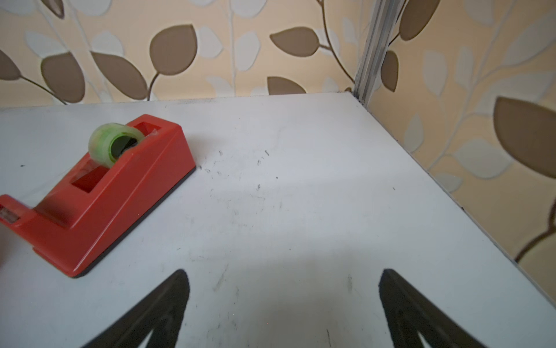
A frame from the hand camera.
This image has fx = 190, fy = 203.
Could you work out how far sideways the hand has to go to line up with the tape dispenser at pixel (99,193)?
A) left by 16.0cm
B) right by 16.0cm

A

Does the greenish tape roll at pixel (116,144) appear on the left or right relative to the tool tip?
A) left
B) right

A

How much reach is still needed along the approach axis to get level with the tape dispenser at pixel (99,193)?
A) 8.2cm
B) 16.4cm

A

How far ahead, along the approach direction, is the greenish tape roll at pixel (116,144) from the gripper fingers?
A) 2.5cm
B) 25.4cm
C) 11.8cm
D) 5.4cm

C

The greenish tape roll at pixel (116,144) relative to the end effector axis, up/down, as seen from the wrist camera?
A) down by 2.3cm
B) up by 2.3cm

B

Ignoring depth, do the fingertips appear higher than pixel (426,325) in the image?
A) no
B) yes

B

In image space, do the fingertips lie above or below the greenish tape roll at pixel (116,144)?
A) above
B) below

B

